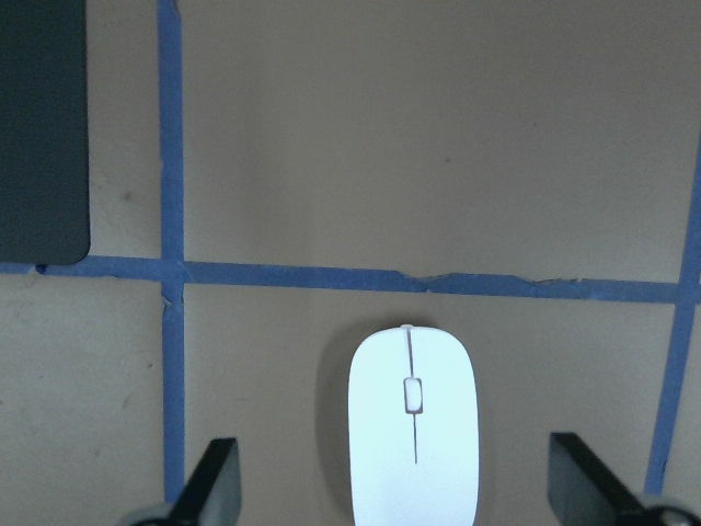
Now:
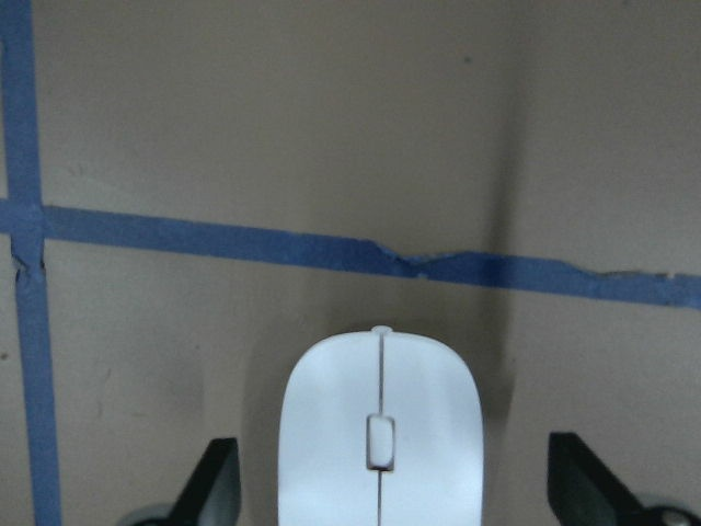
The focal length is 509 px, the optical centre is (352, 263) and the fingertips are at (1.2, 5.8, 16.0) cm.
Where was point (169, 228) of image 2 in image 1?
[267, 270]
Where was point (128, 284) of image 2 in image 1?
[239, 309]
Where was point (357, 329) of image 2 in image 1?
[391, 327]
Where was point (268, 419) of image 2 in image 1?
[335, 391]
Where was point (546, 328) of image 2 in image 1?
[507, 319]
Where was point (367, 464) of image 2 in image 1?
[406, 410]
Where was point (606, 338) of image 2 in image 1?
[545, 322]
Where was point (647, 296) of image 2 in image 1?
[567, 294]
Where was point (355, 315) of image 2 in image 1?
[387, 320]
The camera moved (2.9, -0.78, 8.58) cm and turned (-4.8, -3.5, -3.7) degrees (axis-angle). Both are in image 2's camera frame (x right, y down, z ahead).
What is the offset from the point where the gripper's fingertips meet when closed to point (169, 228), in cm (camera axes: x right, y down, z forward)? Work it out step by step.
Same point in image 1: (267, 270)
Lens distortion: small
Without the rotation = (267, 270) rotated by (4.8, 3.5, 3.7) degrees = (300, 223)
Parallax in x = 300 − 169 = 131 px
Pixels from centre = 300 − 352 = -52 px
Depth = (focal length × move right − pixels from centre × move ahead) / parallax = (509 × 2.9 − (-52) × 8.58) / 131 = (1476.1 − (-446.16)) / 131 = 1922.26 / 131 = 14.7 cm
Right of the camera = (x − centre x) × depth / focal length = (169 − 352) × 14.7 / 509 = -5.3 cm
Down from the camera = (y − centre y) × depth / focal length = (228 − 263) × 14.7 / 509 = -1.0 cm
Offset = (right, down, depth) − fingertips = (-5.3, -1.0, 14.7) − (1.2, 5.8, 16.0) = (-6.5, -6.8, -1.3) cm
Between the fingers? no
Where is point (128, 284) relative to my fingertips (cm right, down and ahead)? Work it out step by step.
Same point in image 1: (239, 309)
Lens distortion: small
Without the rotation = (239, 309) rotated by (4.8, 3.5, 3.7) degrees = (270, 260)
Parallax in x = 270 − 128 = 142 px
Pixels from centre = 270 − 352 = -82 px
Depth = (focal length × move right − pixels from centre × move ahead) / parallax = (509 × 2.9 − (-82) × 8.58) / 142 = (1476.1 − (-703.56)) / 142 = 2179.66 / 142 = 15.3 cm
Right of the camera = (x − centre x) × depth / focal length = (128 − 352) × 15.3 / 509 = -6.7 cm
Down from the camera = (y − centre y) × depth / focal length = (284 − 263) × 15.3 / 509 = 0.6 cm
Offset = (right, down, depth) − fingertips = (-6.7, 0.6, 15.3) − (1.2, 5.8, 16.0) = (-7.9, -5.2, -0.7) cm
Between the fingers? no
